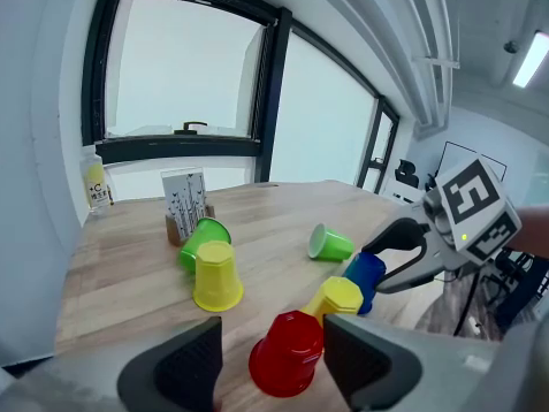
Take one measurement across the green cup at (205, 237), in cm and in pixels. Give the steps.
Actual size ~ 9.2 cm
Edges: (179, 261), (222, 224)
Size in the image = sqrt((222 - 179)**2 + (261 - 224)**2) = 57 px
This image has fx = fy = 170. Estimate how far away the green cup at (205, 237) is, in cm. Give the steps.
Distance = focal length * actual size / size in the image = 170 * 9.2 / 57 = 27.4 cm
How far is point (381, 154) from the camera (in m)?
2.303
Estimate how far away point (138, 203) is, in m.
0.483
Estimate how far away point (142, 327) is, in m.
0.174
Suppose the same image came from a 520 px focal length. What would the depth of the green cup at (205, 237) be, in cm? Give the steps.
Distance = focal length * actual size / size in the image = 520 * 9.2 / 57 = 83.9 cm
